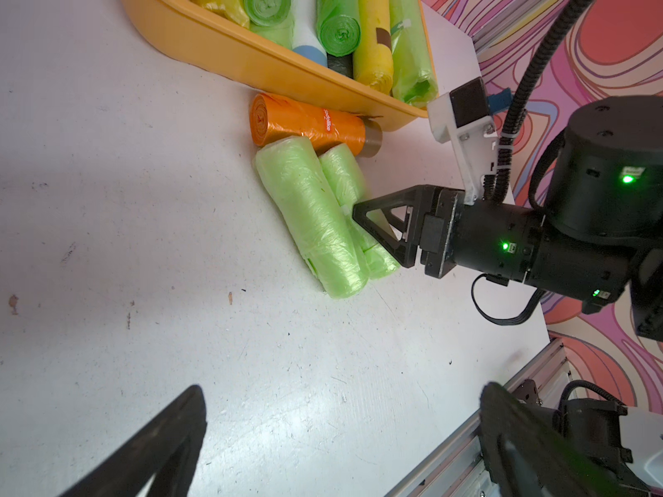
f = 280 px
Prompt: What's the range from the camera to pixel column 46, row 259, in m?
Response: The depth is 0.18 m.

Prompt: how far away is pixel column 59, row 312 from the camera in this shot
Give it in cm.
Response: Approximately 18 cm.

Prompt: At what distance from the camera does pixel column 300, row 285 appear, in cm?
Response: The depth is 28 cm.

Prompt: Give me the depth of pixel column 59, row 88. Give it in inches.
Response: Depth: 8 in.

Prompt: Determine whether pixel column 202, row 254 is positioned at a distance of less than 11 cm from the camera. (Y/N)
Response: N

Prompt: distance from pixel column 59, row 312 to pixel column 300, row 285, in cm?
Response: Best guess: 17 cm.

